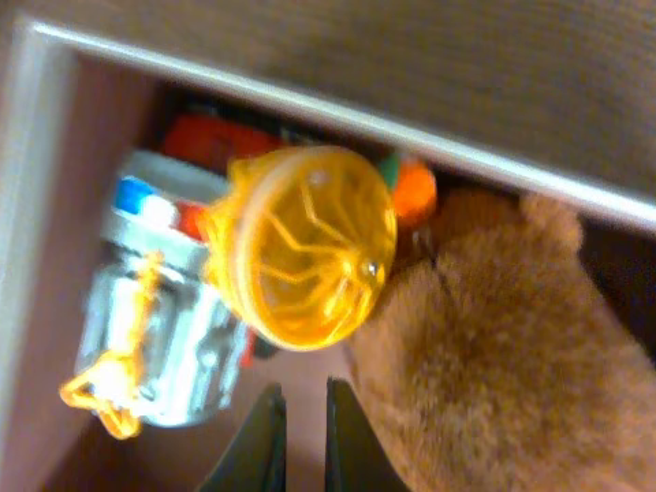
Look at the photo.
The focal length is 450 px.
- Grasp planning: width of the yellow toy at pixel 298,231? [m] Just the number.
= 0.053
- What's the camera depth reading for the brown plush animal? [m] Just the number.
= 0.101
